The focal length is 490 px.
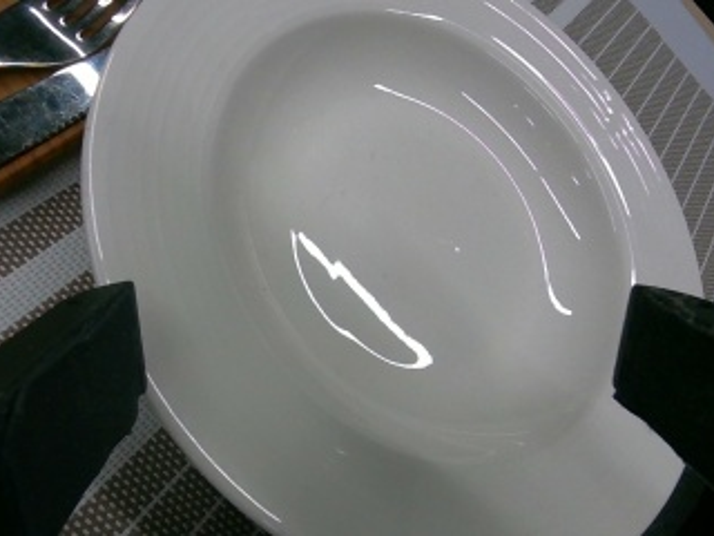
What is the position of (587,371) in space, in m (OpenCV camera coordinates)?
(0.078, 0.035, 0.168)

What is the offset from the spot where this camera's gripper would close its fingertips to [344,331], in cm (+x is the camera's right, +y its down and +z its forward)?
(-0.7, 1.3, 3.6)

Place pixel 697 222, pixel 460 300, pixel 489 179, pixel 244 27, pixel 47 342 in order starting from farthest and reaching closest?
pixel 697 222 → pixel 489 179 → pixel 460 300 → pixel 244 27 → pixel 47 342

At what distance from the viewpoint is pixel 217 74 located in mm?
132

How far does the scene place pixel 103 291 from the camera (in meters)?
0.08

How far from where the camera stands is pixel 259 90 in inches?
5.74

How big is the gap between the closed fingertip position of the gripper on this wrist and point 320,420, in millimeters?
34

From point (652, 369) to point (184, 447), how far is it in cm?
8.7

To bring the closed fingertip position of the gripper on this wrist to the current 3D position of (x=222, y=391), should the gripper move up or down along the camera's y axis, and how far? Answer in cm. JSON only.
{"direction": "down", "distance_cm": 2.1}

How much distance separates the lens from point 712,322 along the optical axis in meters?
0.08

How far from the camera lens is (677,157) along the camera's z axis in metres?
0.28

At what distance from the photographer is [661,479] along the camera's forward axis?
5.83 inches

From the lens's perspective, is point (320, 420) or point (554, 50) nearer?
point (320, 420)

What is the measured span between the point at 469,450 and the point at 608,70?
9.31 inches

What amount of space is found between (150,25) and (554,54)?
0.516ft

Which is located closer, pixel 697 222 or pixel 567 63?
pixel 567 63

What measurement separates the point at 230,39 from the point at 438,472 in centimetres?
13.2

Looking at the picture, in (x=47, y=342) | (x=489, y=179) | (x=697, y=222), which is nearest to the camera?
(x=47, y=342)

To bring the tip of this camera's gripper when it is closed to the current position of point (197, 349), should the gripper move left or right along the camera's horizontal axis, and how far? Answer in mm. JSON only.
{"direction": "left", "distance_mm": 39}

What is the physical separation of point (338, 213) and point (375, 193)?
0.058ft

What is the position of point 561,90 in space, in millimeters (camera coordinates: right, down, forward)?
(83, -72, 200)

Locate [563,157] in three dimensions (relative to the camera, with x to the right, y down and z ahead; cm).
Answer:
(8.3, -4.5, 19.9)

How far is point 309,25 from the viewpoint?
15.5cm

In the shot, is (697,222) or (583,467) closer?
(583,467)

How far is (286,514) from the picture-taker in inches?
3.95

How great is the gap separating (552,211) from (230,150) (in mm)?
129

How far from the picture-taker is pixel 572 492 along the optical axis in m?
0.14
